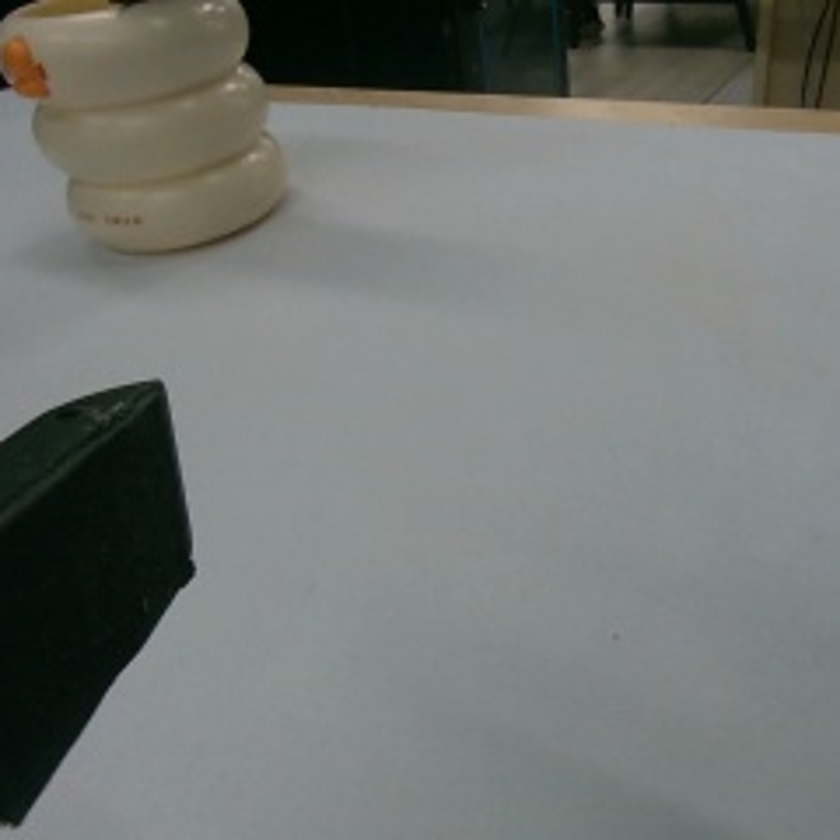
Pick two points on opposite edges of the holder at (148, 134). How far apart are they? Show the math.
Real span: about 9.6 cm
Edges: (41, 144), (260, 84)
Apparent span = sqrt((260 - 41)^2 + (144 - 84)^2) = 227 px
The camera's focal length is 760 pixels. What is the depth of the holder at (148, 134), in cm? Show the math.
Distance = focal length * real span / apparent span = 760 * 9.6 / 227 = 32.1 cm
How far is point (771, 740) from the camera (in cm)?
14.3
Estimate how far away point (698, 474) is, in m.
0.202
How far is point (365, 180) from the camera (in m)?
0.398
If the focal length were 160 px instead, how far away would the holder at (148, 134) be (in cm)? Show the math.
Distance = focal length * real span / apparent span = 160 * 9.6 / 227 = 6.8 cm
